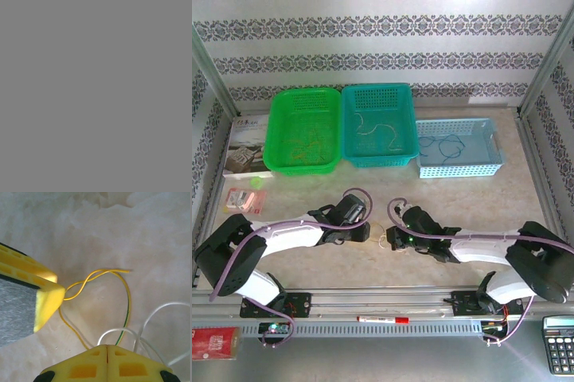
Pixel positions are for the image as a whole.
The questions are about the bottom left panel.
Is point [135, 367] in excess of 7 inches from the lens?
no

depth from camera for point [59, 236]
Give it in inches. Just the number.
7.4

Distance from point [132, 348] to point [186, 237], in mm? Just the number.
88

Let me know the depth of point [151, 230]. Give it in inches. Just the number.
5.0

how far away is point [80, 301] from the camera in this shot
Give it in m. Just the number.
0.152

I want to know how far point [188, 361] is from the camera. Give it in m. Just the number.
0.096

